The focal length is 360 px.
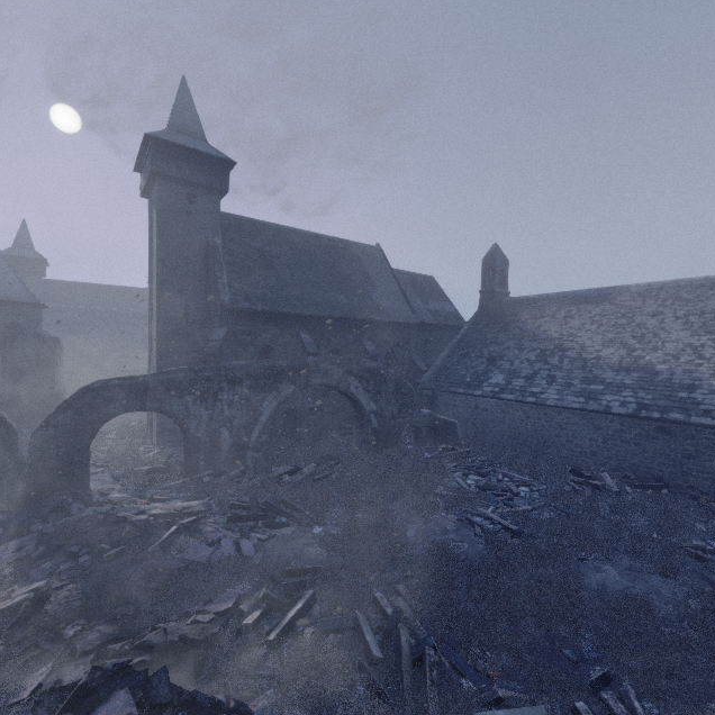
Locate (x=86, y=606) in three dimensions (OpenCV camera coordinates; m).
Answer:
(-4.79, 4.39, 6.38)

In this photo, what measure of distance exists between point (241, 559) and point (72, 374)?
107 ft

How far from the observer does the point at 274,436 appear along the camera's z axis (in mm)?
19345

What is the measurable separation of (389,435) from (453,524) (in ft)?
25.3

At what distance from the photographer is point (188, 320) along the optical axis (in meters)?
18.9

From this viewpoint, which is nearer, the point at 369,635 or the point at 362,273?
the point at 369,635

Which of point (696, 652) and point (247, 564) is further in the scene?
point (247, 564)

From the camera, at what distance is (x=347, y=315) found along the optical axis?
21.5m

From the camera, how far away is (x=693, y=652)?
593 centimetres

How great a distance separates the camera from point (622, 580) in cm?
829

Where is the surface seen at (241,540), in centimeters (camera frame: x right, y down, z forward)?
(-298, 468, 926)

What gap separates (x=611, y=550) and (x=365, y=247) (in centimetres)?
2337

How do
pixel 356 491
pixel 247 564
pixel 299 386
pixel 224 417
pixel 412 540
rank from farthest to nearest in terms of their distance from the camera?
pixel 299 386 > pixel 224 417 > pixel 356 491 > pixel 412 540 > pixel 247 564

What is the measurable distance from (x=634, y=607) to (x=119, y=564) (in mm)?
10586

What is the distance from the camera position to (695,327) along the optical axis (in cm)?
1570

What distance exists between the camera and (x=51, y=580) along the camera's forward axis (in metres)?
6.93

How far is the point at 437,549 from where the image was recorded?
350 inches

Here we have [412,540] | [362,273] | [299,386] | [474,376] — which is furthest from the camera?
[362,273]

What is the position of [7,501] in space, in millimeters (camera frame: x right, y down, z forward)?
(-10439, 4297, 10779)

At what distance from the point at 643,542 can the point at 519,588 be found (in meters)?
4.51

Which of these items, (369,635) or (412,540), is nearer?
(369,635)

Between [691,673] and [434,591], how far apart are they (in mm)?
4083

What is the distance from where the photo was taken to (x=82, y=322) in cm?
3617
